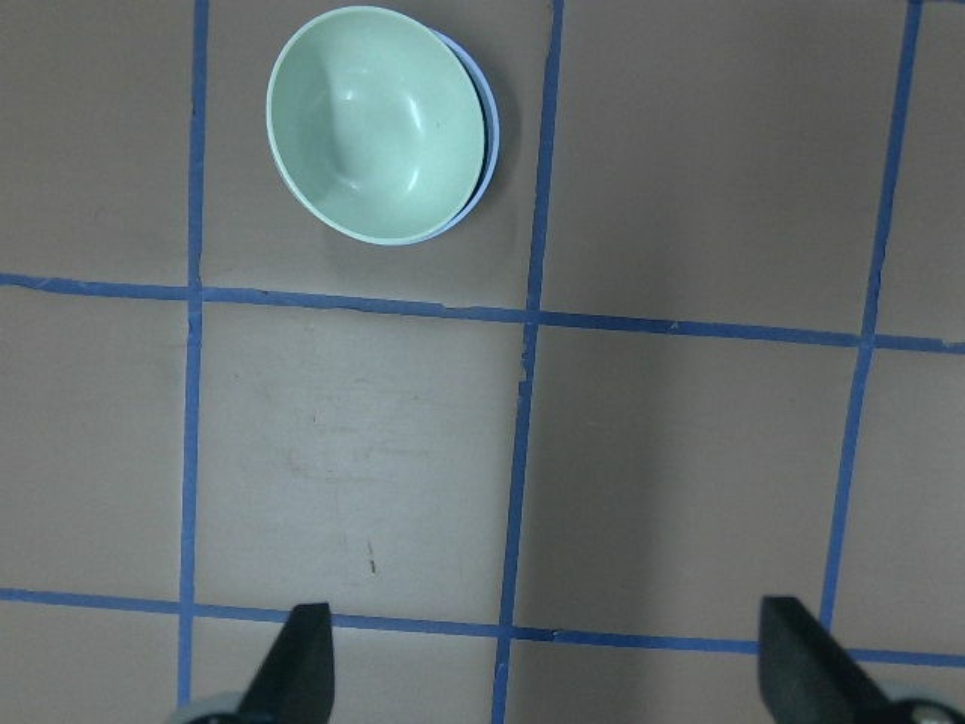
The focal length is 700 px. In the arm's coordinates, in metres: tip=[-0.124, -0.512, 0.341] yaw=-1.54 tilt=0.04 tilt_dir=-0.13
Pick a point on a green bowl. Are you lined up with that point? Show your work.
Green bowl: at (377, 134)
Where the gripper would land: (504, 406)
Gap right in the picture ≈ -0.084 m
Gap up in the picture ≈ 0.191 m
Picture right, in the arm's axes = (cos(yaw), sin(yaw)) = (cos(-1.54), sin(-1.54)) = (0.031, -1.000)
Picture up, in the arm's axes = (-sin(yaw), cos(yaw)) = (1.000, 0.031)
Move = gap right · picture right + gap up · picture up = -0.084 · (0.031, -1.000) + 0.191 · (1.000, 0.031) = (0.188, 0.090) m
Goal = tip + move = (-0.124, -0.512) + (0.188, 0.090) = (0.064, -0.422) m
Distance to move = √(0.188² + 0.090²) = 0.208 m
Lined up (within 0.02 m)? 0.208 ≥ 0.02, so no
